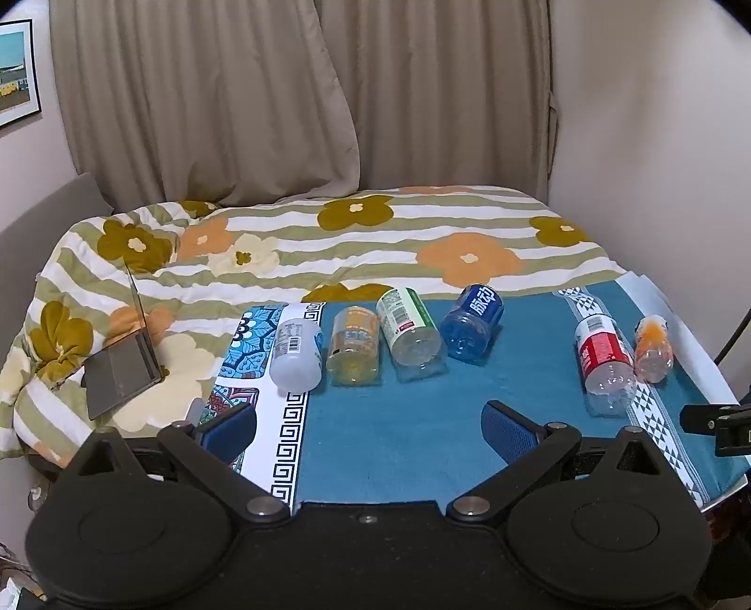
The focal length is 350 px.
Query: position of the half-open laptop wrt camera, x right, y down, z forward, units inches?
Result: -23.3, 4.3, 27.5
